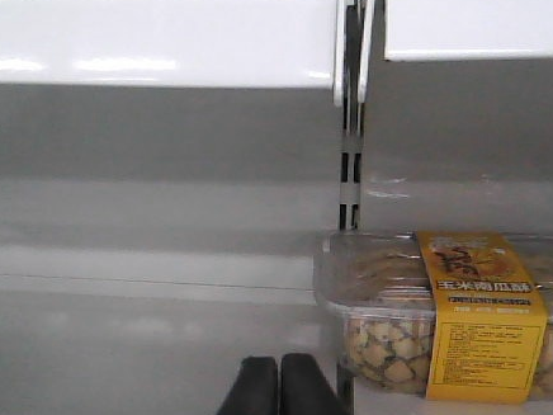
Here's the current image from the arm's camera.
Edge to edge, the yellow label at (491,309) spans 0.072 m.
Looking through the camera, the yellow label at (491,309) is about 0.424 m away.
In this image, the depth of the box at (372,283) is roughly 0.474 m.
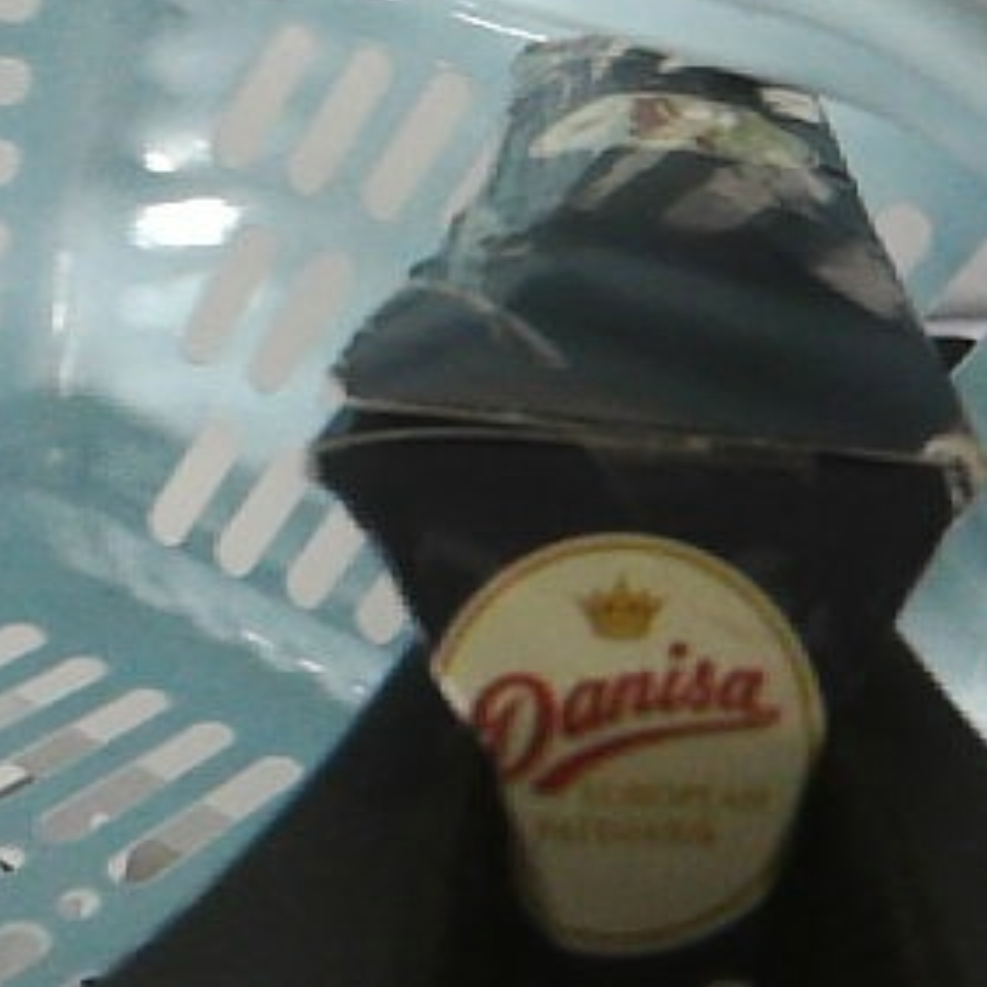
Looking through the camera, the yellow label at (635,687) is about 0.095 m away.
